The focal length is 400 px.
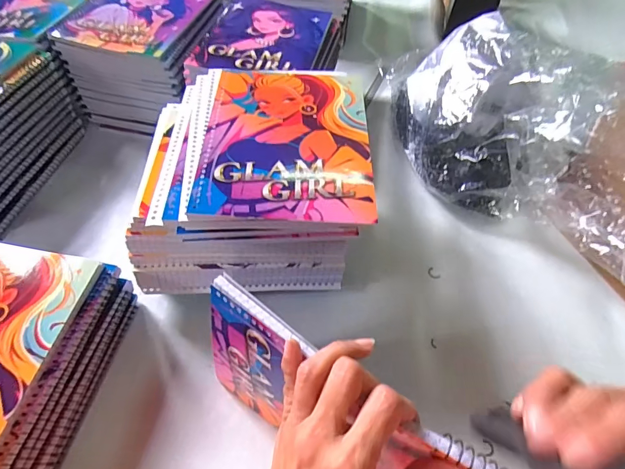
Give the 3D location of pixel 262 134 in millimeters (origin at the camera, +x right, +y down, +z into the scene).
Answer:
(-45, -90, 361)

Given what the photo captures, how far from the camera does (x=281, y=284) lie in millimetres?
402

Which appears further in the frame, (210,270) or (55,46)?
(55,46)

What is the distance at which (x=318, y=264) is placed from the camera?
1.277ft

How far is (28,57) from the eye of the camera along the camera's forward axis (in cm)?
47.1

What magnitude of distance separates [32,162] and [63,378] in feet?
1.00

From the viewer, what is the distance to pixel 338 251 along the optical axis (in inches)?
15.10

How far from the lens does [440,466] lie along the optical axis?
225 mm

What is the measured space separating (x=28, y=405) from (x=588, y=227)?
20.11 inches

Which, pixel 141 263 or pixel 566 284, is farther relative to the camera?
pixel 566 284

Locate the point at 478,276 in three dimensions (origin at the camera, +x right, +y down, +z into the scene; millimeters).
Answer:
(188, 47, 457)

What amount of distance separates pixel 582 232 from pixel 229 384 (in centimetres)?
37.7

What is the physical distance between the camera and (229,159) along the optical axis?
33.9 cm

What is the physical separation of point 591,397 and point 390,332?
21.0 cm

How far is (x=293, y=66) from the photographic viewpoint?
497 mm

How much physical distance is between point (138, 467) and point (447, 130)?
0.45 meters

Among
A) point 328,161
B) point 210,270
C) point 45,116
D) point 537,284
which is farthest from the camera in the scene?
point 45,116

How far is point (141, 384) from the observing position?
364mm

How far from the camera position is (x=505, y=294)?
443mm

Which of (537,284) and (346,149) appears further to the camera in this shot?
(537,284)

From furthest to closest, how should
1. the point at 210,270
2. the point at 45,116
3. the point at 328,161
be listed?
the point at 45,116 > the point at 210,270 > the point at 328,161

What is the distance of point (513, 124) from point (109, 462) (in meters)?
0.49

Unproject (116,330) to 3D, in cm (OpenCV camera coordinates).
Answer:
(-18.1, 8.9, 37.4)
